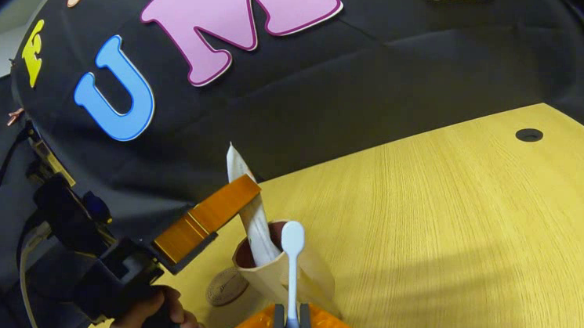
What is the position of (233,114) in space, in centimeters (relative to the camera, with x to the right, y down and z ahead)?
(-13.0, -13.0, 55.4)

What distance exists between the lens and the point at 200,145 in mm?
638

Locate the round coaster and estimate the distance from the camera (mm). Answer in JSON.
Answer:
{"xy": [226, 286], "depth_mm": 342}

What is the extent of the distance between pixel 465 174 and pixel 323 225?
231 millimetres

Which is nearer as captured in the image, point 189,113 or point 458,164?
point 458,164

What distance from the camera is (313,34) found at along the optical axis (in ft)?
1.314

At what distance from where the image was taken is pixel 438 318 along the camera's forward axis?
0.142 m

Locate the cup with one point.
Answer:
(288, 276)

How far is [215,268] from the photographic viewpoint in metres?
0.412

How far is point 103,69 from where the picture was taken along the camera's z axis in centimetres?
50.9

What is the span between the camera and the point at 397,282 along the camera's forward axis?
20.5 cm

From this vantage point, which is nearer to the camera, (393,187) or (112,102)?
(393,187)

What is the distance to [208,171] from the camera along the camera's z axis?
27.56 inches

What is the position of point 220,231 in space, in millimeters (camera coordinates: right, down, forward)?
(-171, 179, 564)

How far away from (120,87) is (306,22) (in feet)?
1.674

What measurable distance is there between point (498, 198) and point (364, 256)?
184 millimetres

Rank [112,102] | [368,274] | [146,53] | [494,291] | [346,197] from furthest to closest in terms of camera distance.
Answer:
1. [112,102]
2. [146,53]
3. [346,197]
4. [368,274]
5. [494,291]

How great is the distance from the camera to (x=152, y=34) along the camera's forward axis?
441mm

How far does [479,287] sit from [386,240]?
0.136 metres
